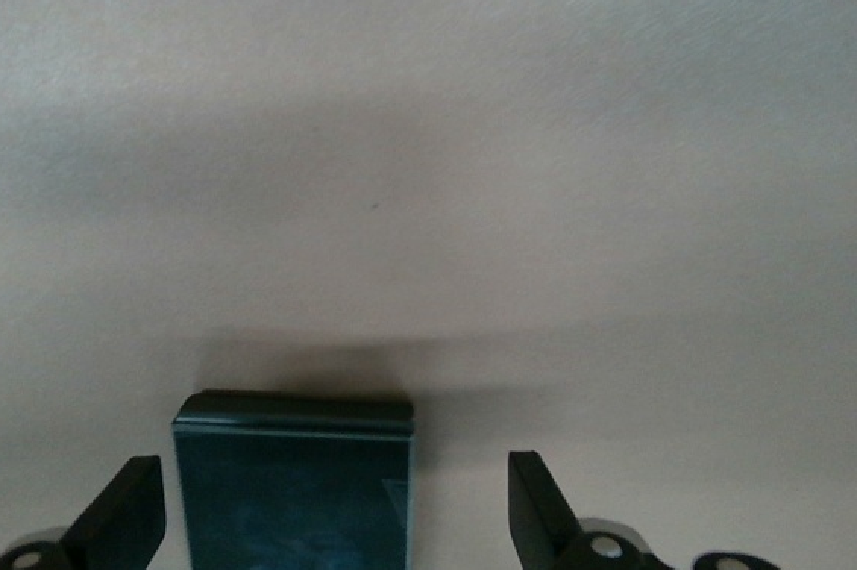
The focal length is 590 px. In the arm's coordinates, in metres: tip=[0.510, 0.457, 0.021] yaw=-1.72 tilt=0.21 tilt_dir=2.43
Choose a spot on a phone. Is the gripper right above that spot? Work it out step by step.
Phone: at (293, 499)
Spot straight below the gripper: (338, 458)
Offset right in the image ≈ -0.014 m
Offset up in the image ≈ -0.016 m
Image right, in the arm's axes = (cos(yaw), sin(yaw)) = (cos(-1.72), sin(-1.72)) = (-0.149, -0.989)
Image up, in the arm's axes = (-sin(yaw), cos(yaw)) = (0.989, -0.149)
Move = offset right * image right + offset up * image up = -0.014 * (-0.149, -0.989) + (-0.016) * (0.989, -0.149) = (-0.014, 0.016) m
New position = tip + move = (0.510, 0.457) + (-0.014, 0.016) = (0.496, 0.473) m
Length of the move = sqrt((-0.014)^2 + 0.016^2) = 0.021 m
Lined up (within 0.02 m)? 0.021 >= 0.02, so no
